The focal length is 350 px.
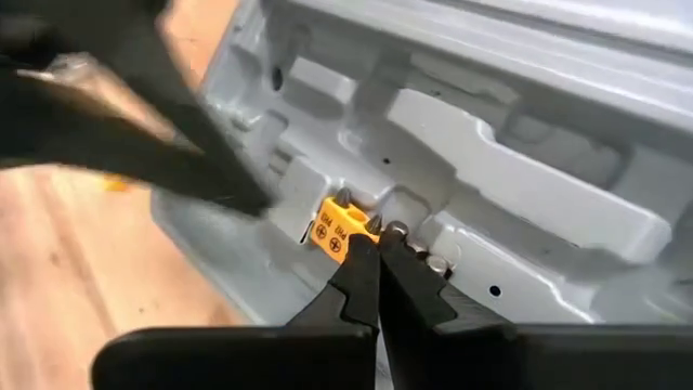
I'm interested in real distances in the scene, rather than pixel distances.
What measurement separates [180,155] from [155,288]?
0.125 meters

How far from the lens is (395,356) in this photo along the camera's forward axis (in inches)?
3.19

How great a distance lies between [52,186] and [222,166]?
0.246 metres

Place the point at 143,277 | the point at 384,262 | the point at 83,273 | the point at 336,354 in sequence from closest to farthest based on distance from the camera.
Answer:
the point at 336,354 → the point at 384,262 → the point at 143,277 → the point at 83,273

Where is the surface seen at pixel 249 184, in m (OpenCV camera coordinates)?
(-0.030, -0.004, 0.109)

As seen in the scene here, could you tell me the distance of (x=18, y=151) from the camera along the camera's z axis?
0.272ft

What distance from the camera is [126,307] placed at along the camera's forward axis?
7.94 inches

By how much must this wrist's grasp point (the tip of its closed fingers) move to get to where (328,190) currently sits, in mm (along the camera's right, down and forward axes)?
(-17, -21, 19)

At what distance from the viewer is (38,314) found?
0.249m

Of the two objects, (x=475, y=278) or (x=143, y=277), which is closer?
(x=475, y=278)

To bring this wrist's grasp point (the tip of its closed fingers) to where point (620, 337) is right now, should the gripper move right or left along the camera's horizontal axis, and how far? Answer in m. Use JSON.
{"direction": "right", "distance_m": 0.017}

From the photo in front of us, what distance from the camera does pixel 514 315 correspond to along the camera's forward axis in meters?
0.098

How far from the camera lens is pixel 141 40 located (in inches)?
3.44

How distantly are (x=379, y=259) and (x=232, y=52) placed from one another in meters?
0.115

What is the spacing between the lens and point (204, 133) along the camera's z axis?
100 mm

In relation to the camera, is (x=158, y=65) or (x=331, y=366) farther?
(x=158, y=65)

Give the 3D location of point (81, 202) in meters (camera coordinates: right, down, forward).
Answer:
(-0.183, 0.004, 0.240)

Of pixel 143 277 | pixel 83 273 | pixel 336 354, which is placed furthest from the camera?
pixel 83 273

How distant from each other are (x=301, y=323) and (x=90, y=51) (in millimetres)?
80

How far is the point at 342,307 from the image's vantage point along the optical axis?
6.3cm

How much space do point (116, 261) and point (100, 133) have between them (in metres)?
0.154

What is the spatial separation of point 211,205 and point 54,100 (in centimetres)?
4.5

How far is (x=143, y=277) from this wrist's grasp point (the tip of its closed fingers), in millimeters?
155

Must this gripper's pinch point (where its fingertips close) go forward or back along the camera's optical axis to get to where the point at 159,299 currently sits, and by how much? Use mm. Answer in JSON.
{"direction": "forward", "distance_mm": 79}

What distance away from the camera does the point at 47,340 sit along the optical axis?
0.239 metres

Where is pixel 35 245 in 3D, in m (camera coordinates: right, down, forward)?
(-0.238, 0.037, 0.265)

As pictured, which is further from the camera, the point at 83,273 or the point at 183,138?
the point at 83,273
